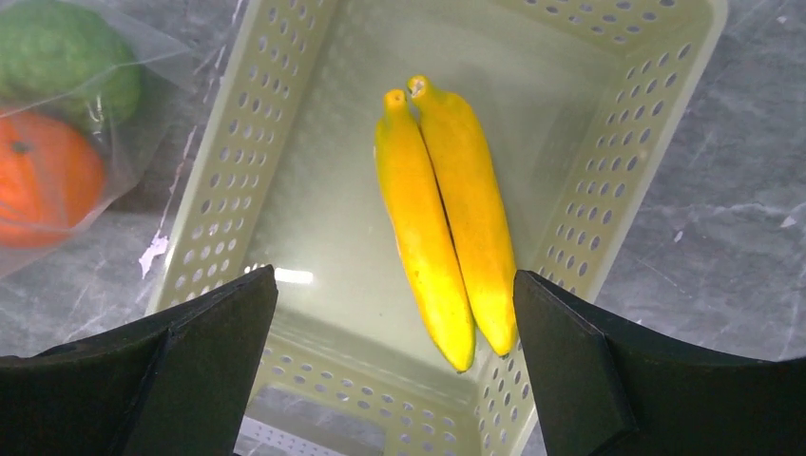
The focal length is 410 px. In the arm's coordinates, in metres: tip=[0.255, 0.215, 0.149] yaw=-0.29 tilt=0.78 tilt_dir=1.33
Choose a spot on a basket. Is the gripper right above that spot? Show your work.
Basket: at (589, 218)
Going straight down, the gripper lands at: (410, 242)
Error right in the image ~ 0.102 m
Error up in the image ~ 0.015 m
Image right, in the arm's axes = (cos(yaw), sin(yaw)) = (cos(-0.29), sin(-0.29)) = (0.958, -0.286)
Image up, in the arm's axes = (-sin(yaw), cos(yaw)) = (0.286, 0.958)
Move = error right * image right + error up * image up = 0.102 * (0.958, -0.286) + 0.015 * (0.286, 0.958) = (0.102, -0.015) m
Target = tip + move = (0.255, 0.215) + (0.102, -0.015) = (0.357, 0.200) m
Distance to move = sqrt(0.102**2 + (-0.015)**2) = 0.103 m
Lined up (within 0.02 m)? 0.103 >= 0.02, so no
